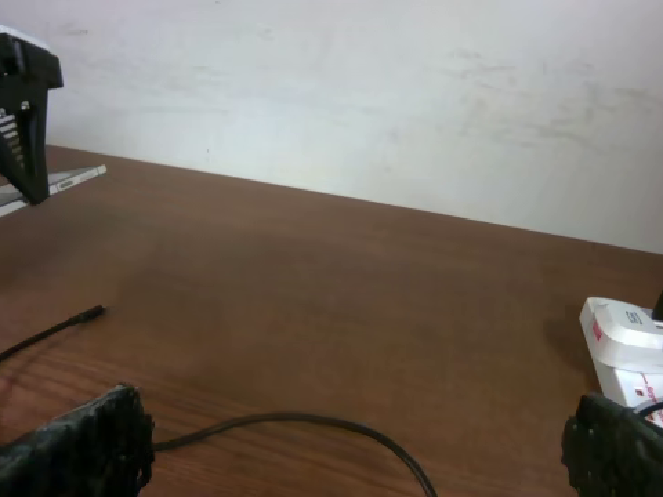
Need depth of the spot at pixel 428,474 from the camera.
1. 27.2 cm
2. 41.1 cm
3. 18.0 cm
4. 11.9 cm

1

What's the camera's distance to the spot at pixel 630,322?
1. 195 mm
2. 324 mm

2

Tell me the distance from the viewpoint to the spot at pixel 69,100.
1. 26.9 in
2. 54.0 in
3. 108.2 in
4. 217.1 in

1

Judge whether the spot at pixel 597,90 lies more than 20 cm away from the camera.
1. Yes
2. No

1

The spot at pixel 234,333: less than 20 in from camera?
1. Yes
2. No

1

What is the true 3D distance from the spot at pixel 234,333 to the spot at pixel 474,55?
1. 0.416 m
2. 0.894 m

1

